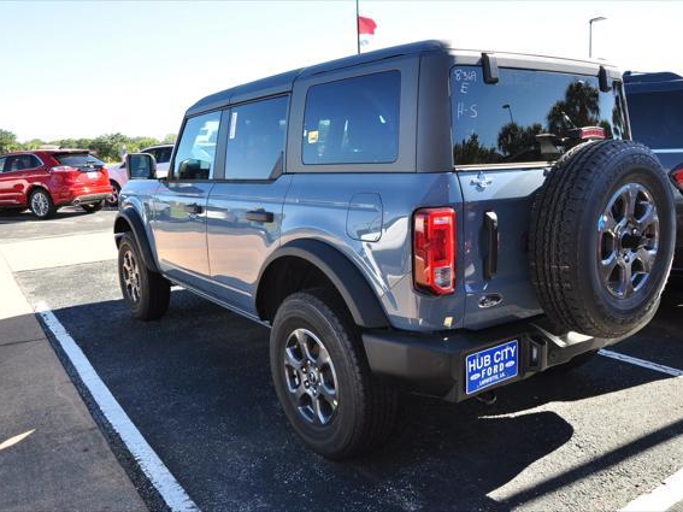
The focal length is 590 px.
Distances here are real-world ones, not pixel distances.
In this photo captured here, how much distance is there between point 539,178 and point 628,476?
54.7 inches

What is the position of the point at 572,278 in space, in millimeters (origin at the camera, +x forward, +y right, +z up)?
(2337, 911, -90)

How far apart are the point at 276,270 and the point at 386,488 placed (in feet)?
4.27

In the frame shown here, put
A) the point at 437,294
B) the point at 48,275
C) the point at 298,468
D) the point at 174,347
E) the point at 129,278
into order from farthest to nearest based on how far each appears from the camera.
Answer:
the point at 48,275
the point at 129,278
the point at 174,347
the point at 298,468
the point at 437,294

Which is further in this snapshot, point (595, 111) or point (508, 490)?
point (595, 111)

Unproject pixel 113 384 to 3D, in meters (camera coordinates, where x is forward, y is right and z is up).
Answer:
(3.88, -1.53, -0.86)

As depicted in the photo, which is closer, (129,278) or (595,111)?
(595,111)

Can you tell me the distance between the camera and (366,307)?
253cm

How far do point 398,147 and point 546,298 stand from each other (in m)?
0.88

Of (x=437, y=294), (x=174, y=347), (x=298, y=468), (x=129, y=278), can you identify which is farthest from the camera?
(x=129, y=278)

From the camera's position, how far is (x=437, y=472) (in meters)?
2.74

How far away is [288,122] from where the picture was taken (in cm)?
319

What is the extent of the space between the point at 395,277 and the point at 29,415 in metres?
2.47

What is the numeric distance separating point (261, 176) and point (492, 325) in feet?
5.23

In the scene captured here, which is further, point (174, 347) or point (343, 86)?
point (174, 347)

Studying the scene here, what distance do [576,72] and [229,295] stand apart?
94.3 inches

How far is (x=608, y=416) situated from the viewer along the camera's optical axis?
324 cm

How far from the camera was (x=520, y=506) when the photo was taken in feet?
8.04

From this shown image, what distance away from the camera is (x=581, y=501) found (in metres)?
2.48

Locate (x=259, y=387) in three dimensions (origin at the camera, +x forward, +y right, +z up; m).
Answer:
(3.76, -0.53, -0.85)

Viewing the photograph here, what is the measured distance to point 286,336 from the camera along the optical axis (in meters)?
3.02

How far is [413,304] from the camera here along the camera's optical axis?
239cm

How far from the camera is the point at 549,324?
2648 millimetres
